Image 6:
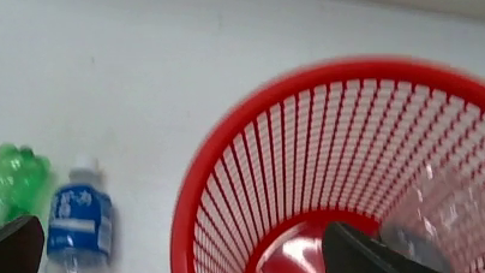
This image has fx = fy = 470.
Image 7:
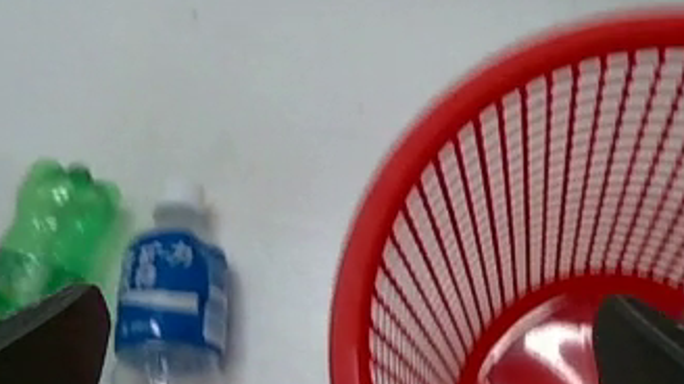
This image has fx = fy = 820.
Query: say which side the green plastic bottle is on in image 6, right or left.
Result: left
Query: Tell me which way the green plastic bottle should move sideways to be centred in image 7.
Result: right
